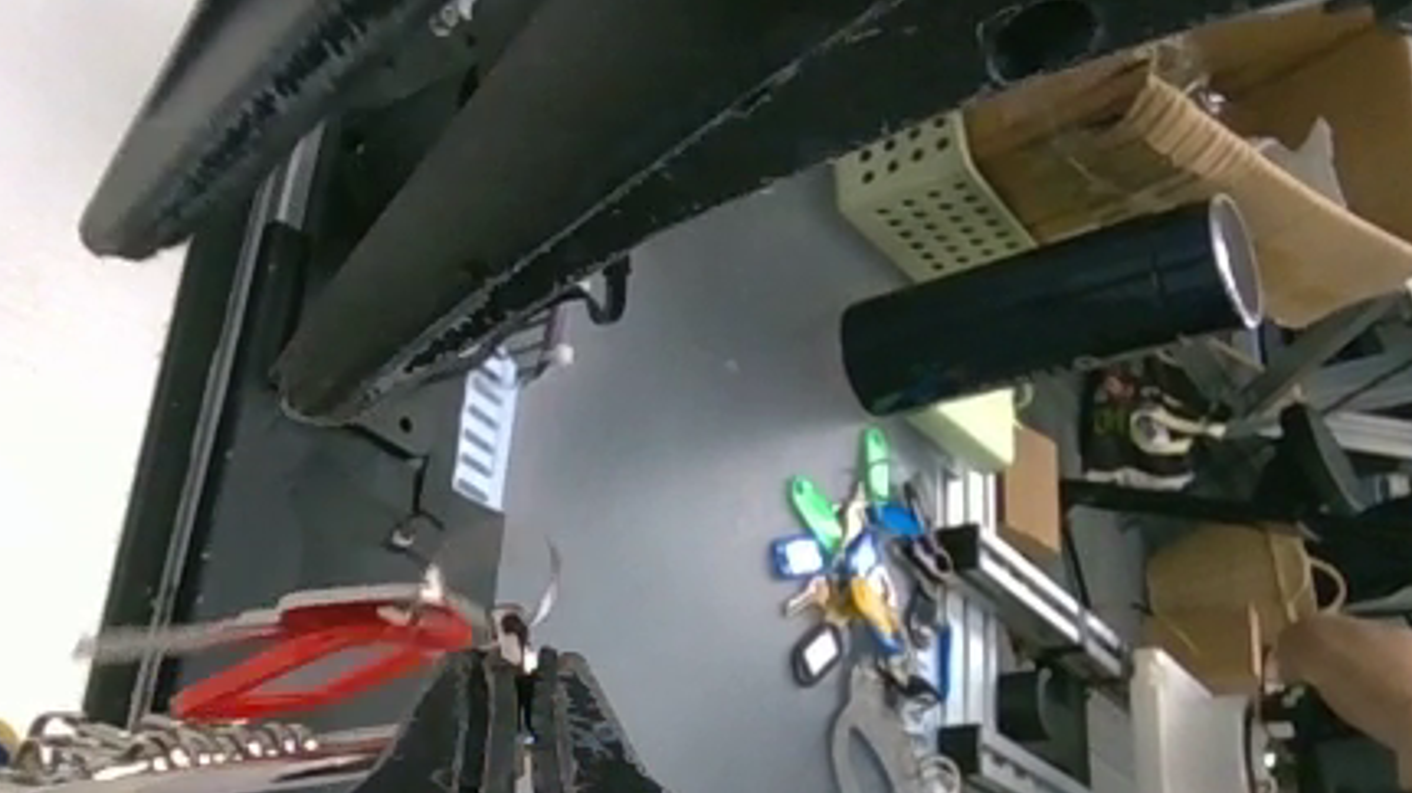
- Give me the width of the black cylinder at (1144, 283), please. (in m) Leave out the unit.
= 0.06
- How long do you think the black cylinder at (1144, 283) is? (in m) Leave out the unit.
= 0.21
